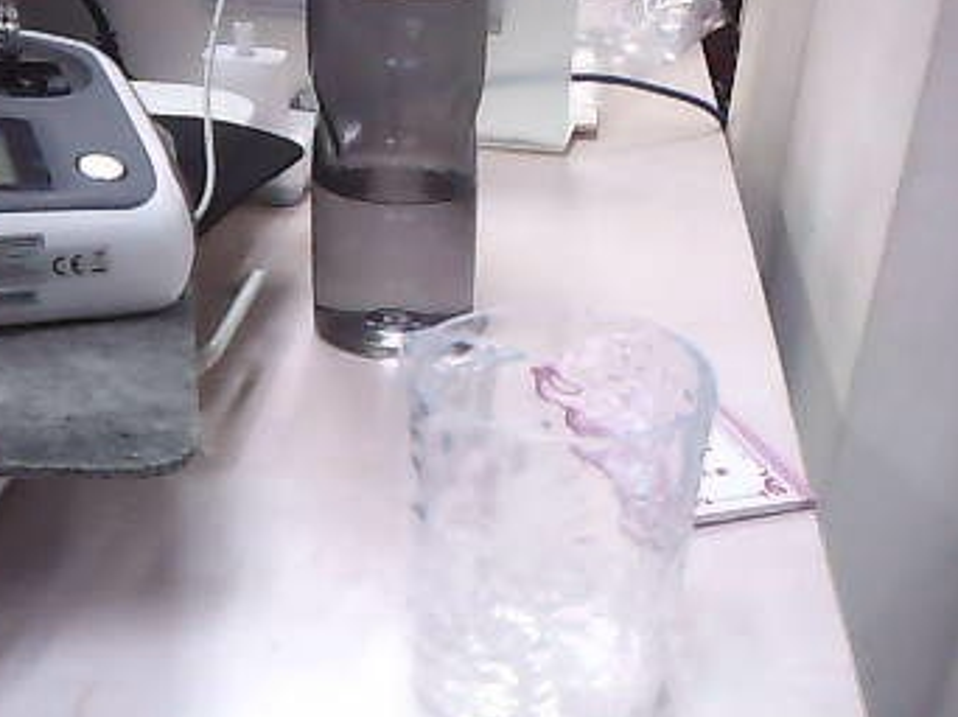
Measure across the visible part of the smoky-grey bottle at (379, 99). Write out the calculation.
True span ~ 6.5 cm
Edge pixels: (314, 94), (478, 108)
Apparent span = sqrt((478 - 314)**2 + (108 - 94)**2) = 165 px
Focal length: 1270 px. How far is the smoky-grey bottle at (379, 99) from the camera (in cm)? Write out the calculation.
Depth = focal length * true span / apparent span = 1270 * 6.5 / 165 = 50.0 cm
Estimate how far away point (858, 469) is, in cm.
57.6
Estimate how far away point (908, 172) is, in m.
0.506
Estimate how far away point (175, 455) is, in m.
0.344
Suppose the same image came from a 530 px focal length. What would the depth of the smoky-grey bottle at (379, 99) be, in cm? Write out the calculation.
Depth = focal length * true span / apparent span = 530 * 6.5 / 165 = 20.9 cm
